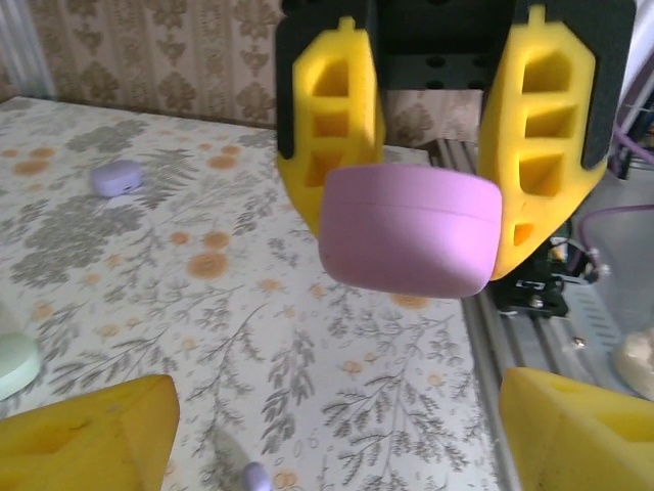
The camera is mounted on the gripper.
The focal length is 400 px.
Q: Please determine whether the surface at (449, 115) is closer to the camera than the tiny purple earbud at (253, 476). (Y/N)
A: N.
Q: Please determine whether the surface at (18, 53) is closer to the camera than the surface at (437, 353). (Y/N)
A: N.
Q: Please determine whether the surface at (423, 115) is closer to the camera than the surface at (462, 288). (Y/N)
A: N.
Q: Please determine whether the surface at (562, 84) is closer to the camera than the surface at (381, 55). (Y/N)
A: Y.
Q: Kindly provide the distance between the tiny purple earbud at (253, 476) and the surface at (18, 53).
A: 78.9 cm.
Q: I need the actual distance from the surface at (423, 115) to the surface at (449, 115), not the on-screen one.
A: 4.3 cm.
Q: Checking: how far is the surface at (381, 55) from the surface at (462, 288)?
A: 9.2 cm.
